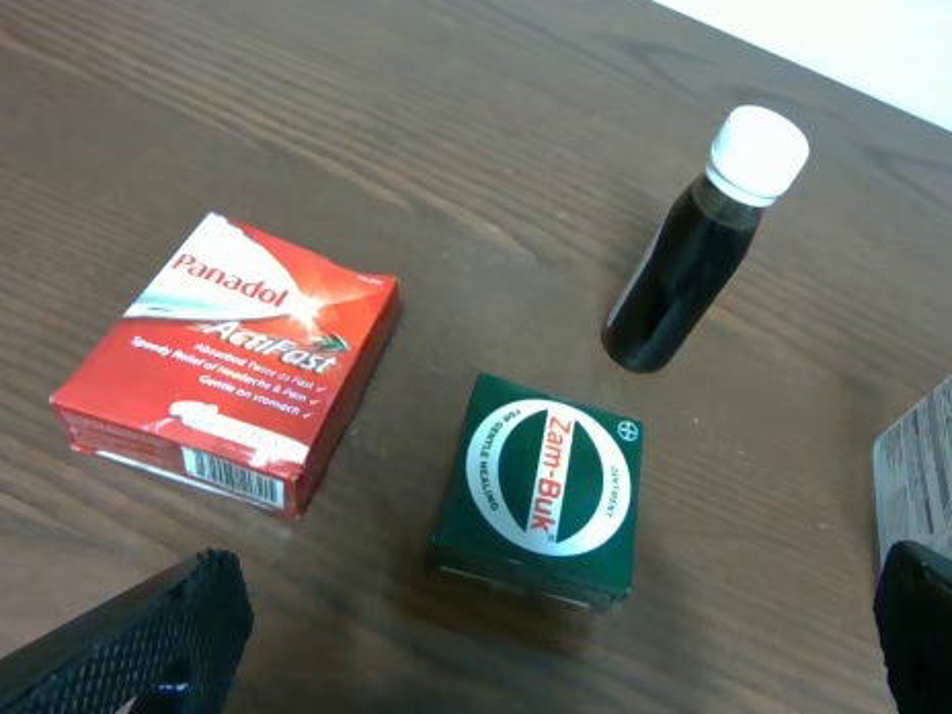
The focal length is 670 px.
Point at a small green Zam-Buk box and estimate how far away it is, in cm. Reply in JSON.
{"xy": [538, 507], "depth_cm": 20.9}
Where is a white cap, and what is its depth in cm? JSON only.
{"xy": [758, 150], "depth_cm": 21.8}
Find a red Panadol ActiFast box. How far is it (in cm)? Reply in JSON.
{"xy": [210, 397], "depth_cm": 19.4}
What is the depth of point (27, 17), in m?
0.314
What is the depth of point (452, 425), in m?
0.246
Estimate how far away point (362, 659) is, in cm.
19.1
